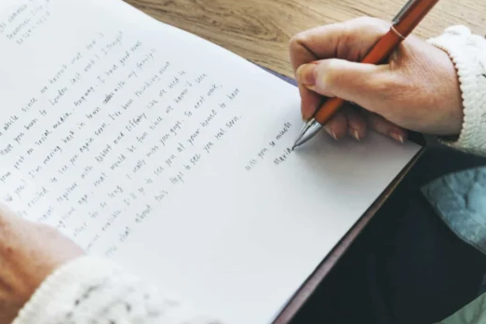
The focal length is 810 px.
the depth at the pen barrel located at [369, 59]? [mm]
~457 millimetres.
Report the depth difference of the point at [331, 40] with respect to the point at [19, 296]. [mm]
~72 millimetres.
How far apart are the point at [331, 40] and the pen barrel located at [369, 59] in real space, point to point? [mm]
~29 millimetres.
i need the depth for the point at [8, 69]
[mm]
~495 millimetres.
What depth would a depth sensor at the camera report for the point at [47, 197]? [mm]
~453 millimetres.
